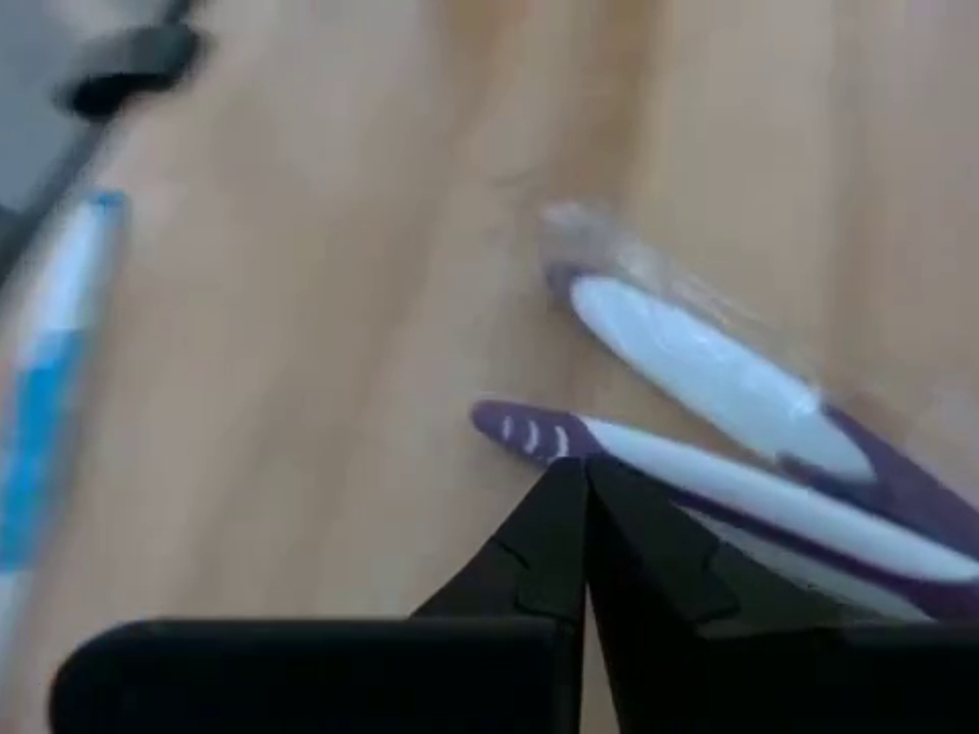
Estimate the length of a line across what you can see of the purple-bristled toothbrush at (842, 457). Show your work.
True span ~ 1.3 cm
Endpoints: (821, 492), (862, 427)
Apparent span = sqrt((862 - 821)**2 + (492 - 427)**2) = 77 px
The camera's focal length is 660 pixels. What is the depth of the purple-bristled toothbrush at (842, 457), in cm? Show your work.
Depth = focal length * true span / apparent span = 660 * 1.3 / 77 = 11.1 cm
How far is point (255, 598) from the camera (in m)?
0.125
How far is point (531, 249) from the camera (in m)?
0.146
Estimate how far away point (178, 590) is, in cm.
13.0
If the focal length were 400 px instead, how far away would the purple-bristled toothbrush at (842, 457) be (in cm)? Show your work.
Depth = focal length * true span / apparent span = 400 * 1.3 / 77 = 6.8 cm
